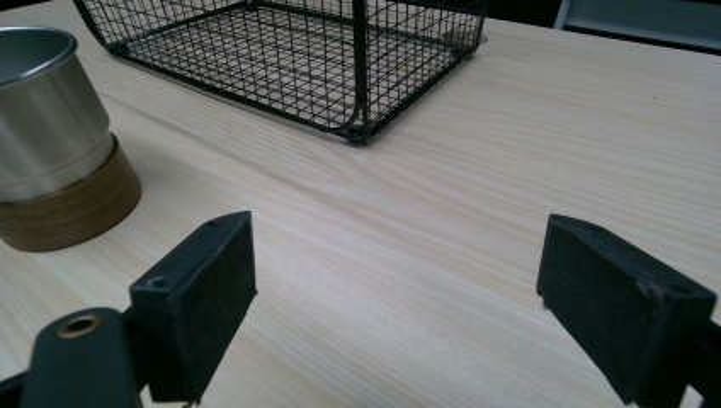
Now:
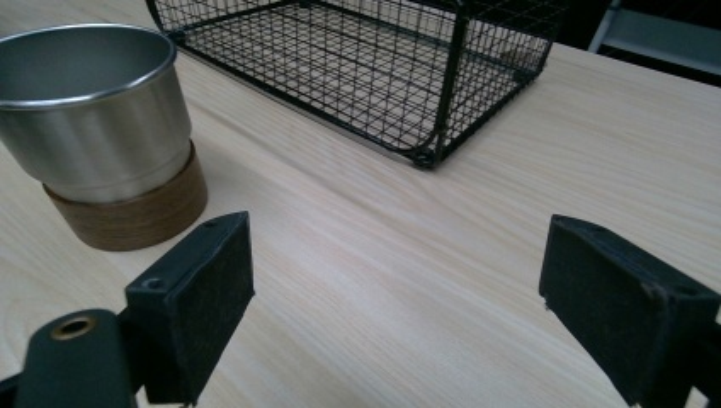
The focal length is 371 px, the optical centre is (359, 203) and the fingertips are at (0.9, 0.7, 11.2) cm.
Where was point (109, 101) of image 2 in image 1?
[2, 91]
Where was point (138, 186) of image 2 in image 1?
[56, 180]
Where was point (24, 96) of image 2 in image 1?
out of view
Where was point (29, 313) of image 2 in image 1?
out of view
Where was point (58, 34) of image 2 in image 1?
out of view
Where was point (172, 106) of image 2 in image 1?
[79, 97]
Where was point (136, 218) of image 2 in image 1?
[58, 214]
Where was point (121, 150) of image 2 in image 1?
[29, 143]
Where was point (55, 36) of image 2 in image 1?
out of view
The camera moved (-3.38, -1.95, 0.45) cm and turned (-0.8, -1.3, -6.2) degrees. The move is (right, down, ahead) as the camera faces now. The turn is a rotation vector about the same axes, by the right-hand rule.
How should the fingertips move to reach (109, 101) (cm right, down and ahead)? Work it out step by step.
In image 1: (2, 91)
Lens distortion: small
Without the rotation = (2, 91) rotated by (0.8, 1.3, 6.2) degrees = (30, 51)
Parallax in x = 30 - 109 = -79 px
Pixels from centre = 30 - 359 = -329 px
Depth = (focal length * move right - pixels from centre * move ahead) / parallax = (371 * (-3.38) - (-329) * 0.45) / (-79) = (-1253.98 - (-148.05)) / (-79) = -1105.93 / (-79) = 14.0 cm
Right of the camera ≈ -9.6 cm
Down from the camera ≈ -3.9 cm
From the fingertips = (right, down, depth) - fingertips = (-9.6, -3.9, 14.0) - (0.9, 0.7, 11.2) = (-10.5, -4.6, 2.8) cm
If I closed now, would that point be between the fingertips? no
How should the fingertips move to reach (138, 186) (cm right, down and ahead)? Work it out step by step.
In image 1: (56, 180)
Lens distortion: small
Without the rotation = (56, 180) rotated by (0.8, 1.3, 6.2) degrees = (74, 144)
Parallax in x = 74 - 138 = -64 px
Pixels from centre = 74 - 359 = -285 px
Depth = (focal length * move right - pixels from centre * move ahead) / parallax = (371 * (-3.38) - (-285) * 0.45) / (-64) = (-1253.98 - (-128.25)) / (-64) = -1125.73 / (-64) = 17.6 cm
Right of the camera = (x - centre x) * depth / focal length = (138 - 359) * 17.6 / 371 = -10.5 cm
Down from the camera = (y - centre y) * depth / focal length = (186 - 203) * 17.6 / 371 = -0.8 cm
From the fingertips = (right, down, depth) - fingertips = (-10.5, -0.8, 17.6) - (0.9, 0.7, 11.2) = (-11.4, -1.5, 6.4) cm
If I closed now, would that point be between the fingertips? no
